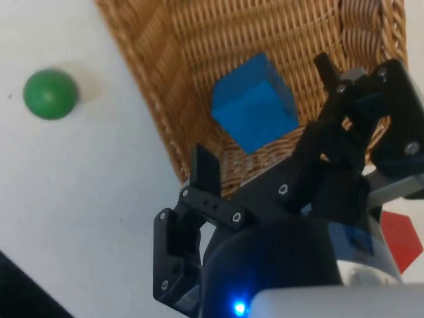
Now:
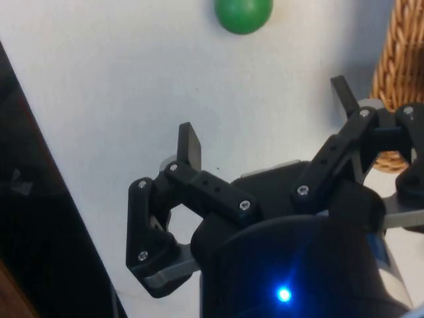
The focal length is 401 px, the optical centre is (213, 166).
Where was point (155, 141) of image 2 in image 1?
[58, 211]
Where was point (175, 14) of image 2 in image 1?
[16, 112]
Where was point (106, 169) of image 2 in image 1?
[33, 243]
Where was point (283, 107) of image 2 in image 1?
[143, 159]
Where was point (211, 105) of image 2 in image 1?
[84, 172]
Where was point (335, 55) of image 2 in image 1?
hidden
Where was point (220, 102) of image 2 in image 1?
[90, 168]
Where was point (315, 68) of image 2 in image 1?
[148, 123]
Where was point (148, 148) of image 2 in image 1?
[56, 218]
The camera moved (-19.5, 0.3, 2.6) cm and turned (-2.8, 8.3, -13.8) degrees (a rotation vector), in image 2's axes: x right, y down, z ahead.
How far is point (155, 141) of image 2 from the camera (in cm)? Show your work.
Same point in image 1: (58, 211)
Lens distortion: small
Corrected for the turn = (58, 211) rotated by (2.8, -8.3, 13.8) degrees = (-17, 146)
Shift in x = -17 - 155 = -172 px
Pixels from centre = -17 - 213 = -230 px
Depth = (focal length * move right - pixels from centre * move ahead) / shift = (401 * (-19.5) - (-230) * 2.6) / (-172) = (-7819.5 - (-598)) / (-172) = -7221.5 / (-172) = 42.0 cm
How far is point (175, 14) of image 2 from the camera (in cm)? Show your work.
Same point in image 1: (16, 112)
Lens distortion: small
Corrected for the turn = (16, 112) rotated by (2.8, -8.3, 13.8) degrees = (-41, 29)
Shift in x = -41 - 175 = -216 px
Pixels from centre = -41 - 213 = -254 px
Depth = (focal length * move right - pixels from centre * move ahead) / shift = (401 * (-19.5) - (-254) * 2.6) / (-216) = (-7819.5 - (-660.4)) / (-216) = -7159.1 / (-216) = 33.1 cm
